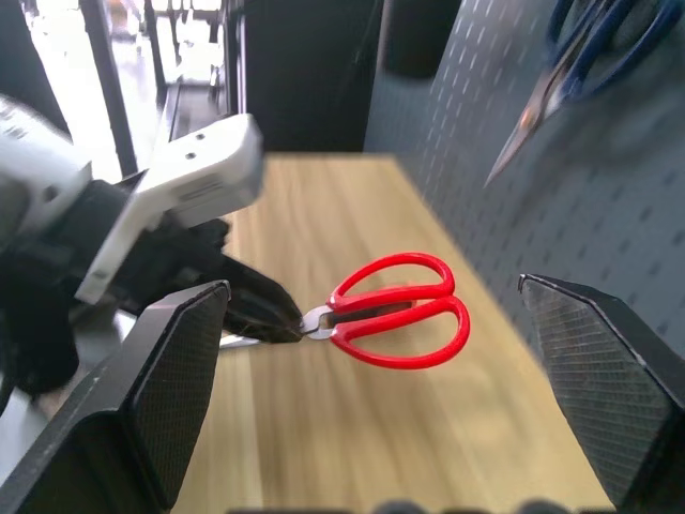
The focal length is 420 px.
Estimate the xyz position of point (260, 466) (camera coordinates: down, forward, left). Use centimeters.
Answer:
(12.8, 25.7, 4.7)

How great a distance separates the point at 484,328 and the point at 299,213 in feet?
0.764

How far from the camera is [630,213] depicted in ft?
0.837

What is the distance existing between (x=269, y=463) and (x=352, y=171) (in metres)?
0.399

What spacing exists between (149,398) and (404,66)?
15.55 inches

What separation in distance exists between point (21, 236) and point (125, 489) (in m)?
0.158

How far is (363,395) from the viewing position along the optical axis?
0.301 metres

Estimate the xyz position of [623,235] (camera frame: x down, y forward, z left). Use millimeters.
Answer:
(-14, 261, -179)

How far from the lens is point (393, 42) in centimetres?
38.1

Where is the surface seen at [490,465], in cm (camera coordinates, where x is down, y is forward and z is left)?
(13.5, 27.1, -9.9)

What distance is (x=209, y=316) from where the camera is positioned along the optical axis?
93mm

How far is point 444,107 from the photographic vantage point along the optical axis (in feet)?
1.526

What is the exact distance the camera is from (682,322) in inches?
9.08

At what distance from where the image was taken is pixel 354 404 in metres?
0.295

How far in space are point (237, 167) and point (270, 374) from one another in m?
0.183

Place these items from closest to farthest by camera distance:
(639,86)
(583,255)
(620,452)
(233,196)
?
(620,452) < (233,196) < (639,86) < (583,255)

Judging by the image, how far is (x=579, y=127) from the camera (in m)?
0.286

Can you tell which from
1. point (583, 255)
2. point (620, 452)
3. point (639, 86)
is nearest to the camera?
point (620, 452)

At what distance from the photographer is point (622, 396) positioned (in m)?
0.069

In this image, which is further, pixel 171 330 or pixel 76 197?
pixel 76 197

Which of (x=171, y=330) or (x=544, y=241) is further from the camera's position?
(x=544, y=241)

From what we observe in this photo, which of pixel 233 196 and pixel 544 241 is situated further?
pixel 544 241

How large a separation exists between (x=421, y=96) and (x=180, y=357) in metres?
0.513
